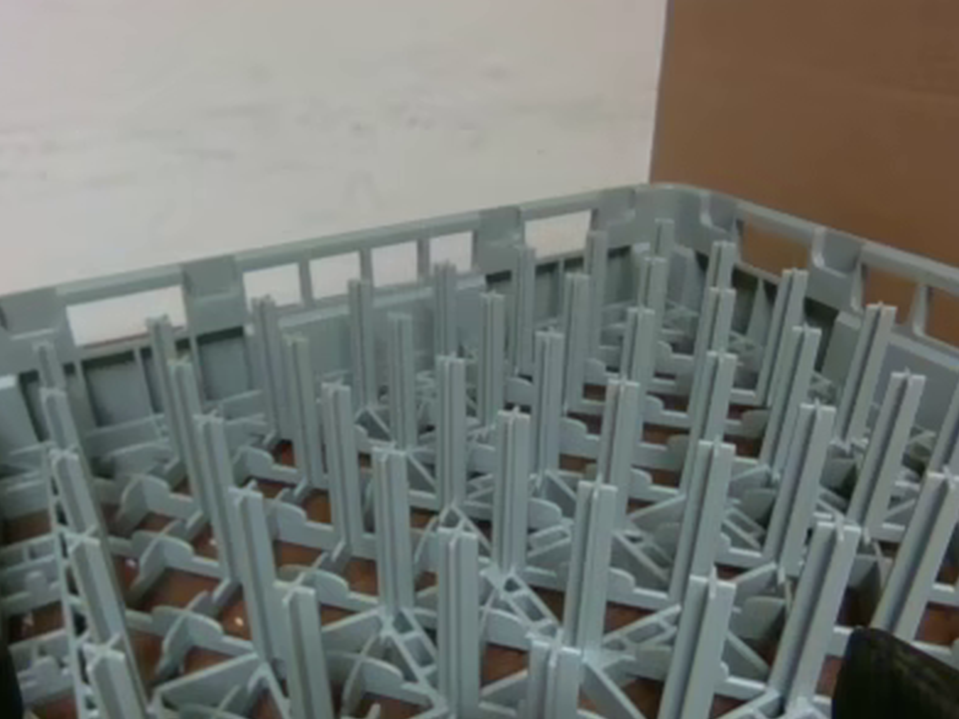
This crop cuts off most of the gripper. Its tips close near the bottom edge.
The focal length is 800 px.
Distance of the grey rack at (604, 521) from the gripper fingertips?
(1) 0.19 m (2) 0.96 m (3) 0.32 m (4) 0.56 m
1
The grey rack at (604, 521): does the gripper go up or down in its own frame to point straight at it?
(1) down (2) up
1
